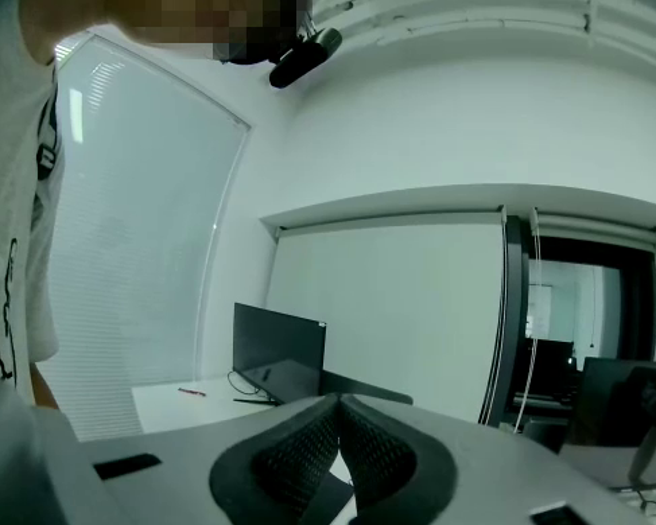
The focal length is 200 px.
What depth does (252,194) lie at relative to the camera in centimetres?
140.6

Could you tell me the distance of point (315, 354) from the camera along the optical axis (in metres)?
0.615

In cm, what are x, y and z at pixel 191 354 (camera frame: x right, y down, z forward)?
(-82.3, 52.8, 101.2)

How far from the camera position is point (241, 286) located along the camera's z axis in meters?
1.316

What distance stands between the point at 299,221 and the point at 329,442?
1242 millimetres

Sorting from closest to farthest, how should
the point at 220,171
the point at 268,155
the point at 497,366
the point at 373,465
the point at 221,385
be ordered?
the point at 373,465 < the point at 497,366 < the point at 221,385 < the point at 220,171 < the point at 268,155

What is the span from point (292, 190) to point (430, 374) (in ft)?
4.062

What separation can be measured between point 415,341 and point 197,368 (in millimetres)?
1245

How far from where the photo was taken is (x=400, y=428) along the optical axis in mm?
59

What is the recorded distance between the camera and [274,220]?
1290 mm

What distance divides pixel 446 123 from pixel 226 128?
134.4 cm

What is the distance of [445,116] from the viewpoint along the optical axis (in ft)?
2.799

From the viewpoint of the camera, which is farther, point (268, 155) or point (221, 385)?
point (268, 155)

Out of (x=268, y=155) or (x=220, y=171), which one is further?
(x=268, y=155)

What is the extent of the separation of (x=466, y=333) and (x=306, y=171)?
1227 millimetres

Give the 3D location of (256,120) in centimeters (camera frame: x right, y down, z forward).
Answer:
(-55.6, -112.4, 142.3)

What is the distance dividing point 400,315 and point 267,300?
33.97 inches

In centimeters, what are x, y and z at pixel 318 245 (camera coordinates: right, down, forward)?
(-5.5, -10.0, 119.8)

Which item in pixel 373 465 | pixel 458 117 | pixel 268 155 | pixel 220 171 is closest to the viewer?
pixel 373 465

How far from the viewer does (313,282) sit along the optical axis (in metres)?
1.148

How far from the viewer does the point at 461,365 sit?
65.8cm

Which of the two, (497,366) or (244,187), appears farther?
(244,187)

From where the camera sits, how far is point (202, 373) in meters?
1.038
